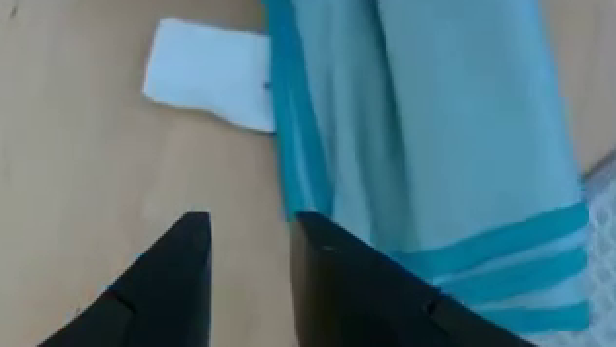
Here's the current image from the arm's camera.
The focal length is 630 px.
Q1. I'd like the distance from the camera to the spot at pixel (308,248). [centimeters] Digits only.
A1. 9.4

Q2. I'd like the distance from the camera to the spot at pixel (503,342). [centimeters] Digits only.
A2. 7.0

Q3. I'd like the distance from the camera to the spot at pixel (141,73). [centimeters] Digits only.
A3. 21.6

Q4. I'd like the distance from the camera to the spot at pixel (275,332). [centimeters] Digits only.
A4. 21.1

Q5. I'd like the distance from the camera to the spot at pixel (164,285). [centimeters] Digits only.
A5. 7.6

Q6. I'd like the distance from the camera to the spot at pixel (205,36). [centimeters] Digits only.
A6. 22.3

